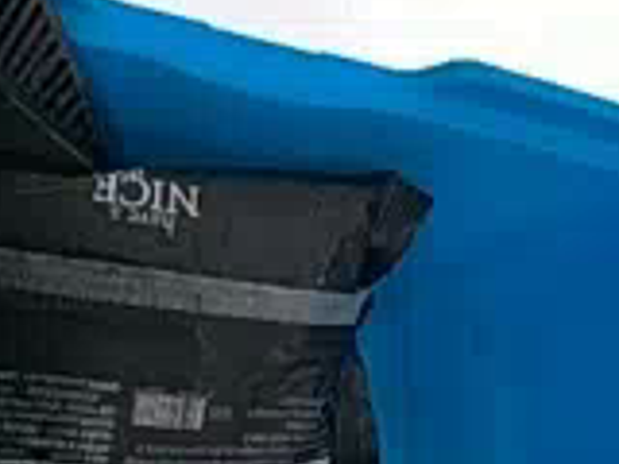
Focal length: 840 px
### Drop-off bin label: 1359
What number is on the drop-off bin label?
The drop-off bin label is 1359.

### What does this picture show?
A black package with a grey stripe and upside-down white printing lies against a smooth blue surface, with a dark ridged object at the upper left.

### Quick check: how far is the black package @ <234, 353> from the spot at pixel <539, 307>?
approximately 9.8 centimetres

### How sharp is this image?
Blurry and low resolution

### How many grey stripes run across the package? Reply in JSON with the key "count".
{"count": 1}

